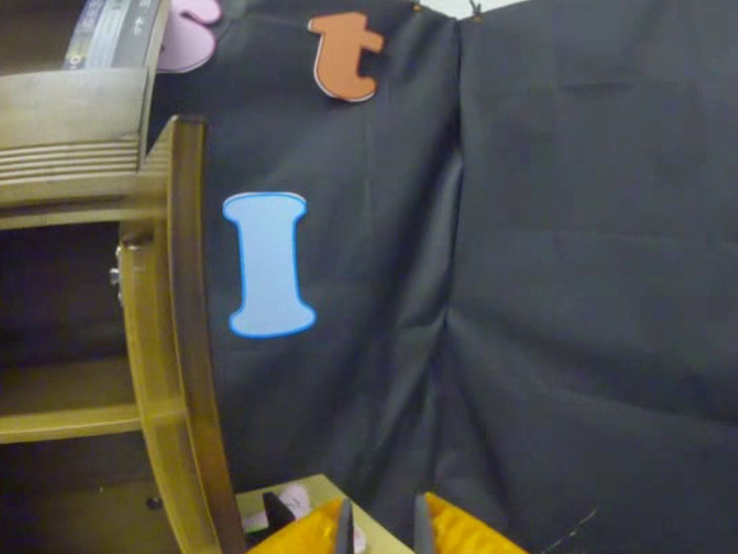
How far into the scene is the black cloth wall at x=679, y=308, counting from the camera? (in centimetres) Approximately 57.9 centimetres.
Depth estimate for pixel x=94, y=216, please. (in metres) Pixel x=94, y=216 sits about 0.321 metres away.
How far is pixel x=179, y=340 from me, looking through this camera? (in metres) 0.119 metres from the camera.
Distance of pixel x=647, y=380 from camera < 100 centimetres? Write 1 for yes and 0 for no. 1
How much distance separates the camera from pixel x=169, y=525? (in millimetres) 529 millimetres.
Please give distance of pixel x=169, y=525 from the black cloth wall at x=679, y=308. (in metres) 0.899 metres or so.
